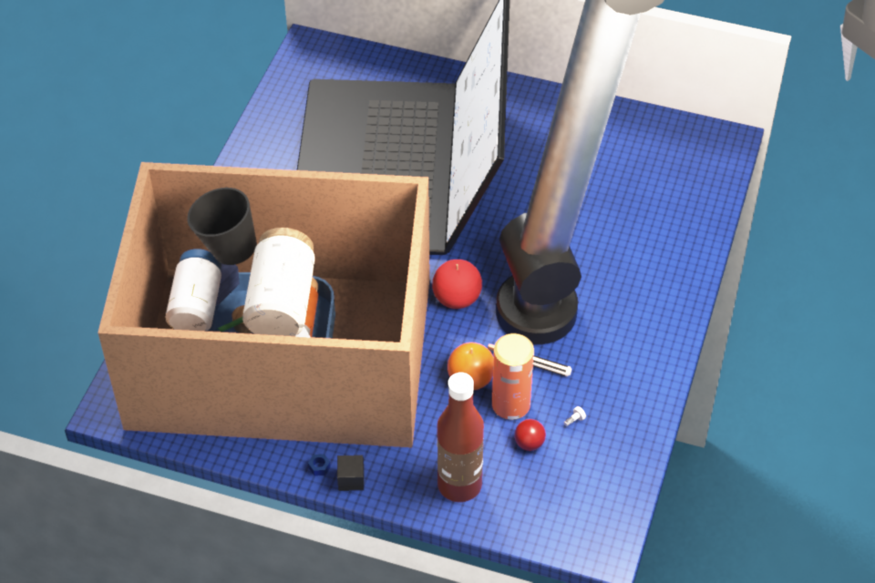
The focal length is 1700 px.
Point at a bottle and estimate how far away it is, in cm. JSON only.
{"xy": [460, 443], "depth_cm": 216.7}
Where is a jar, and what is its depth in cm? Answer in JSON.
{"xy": [279, 283], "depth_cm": 223.3}
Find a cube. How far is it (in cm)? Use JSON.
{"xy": [350, 473], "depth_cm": 226.5}
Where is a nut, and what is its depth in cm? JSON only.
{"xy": [316, 460], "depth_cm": 231.1}
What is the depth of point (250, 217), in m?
2.309
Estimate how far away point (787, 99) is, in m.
4.030
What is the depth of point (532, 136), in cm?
270.1
